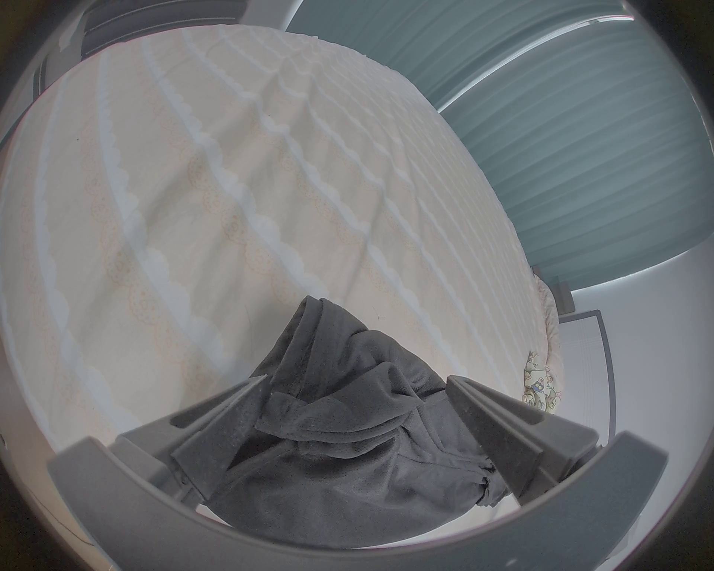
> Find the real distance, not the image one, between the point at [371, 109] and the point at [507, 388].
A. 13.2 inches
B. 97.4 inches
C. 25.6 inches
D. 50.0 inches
C
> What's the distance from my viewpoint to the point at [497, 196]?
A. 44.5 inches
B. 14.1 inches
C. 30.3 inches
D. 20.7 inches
A
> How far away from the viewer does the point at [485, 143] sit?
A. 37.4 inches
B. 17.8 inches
A
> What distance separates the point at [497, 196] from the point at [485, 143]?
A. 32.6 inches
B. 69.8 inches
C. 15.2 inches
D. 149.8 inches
C
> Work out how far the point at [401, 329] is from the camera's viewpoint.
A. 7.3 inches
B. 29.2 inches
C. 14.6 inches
A
